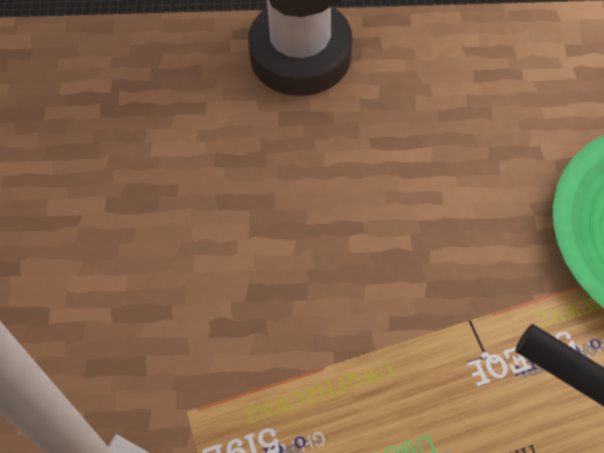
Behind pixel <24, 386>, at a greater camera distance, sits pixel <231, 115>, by forty-two centimetres.
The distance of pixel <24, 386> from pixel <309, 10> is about forty-five centimetres.
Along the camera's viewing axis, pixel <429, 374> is sixty-eight centimetres out.
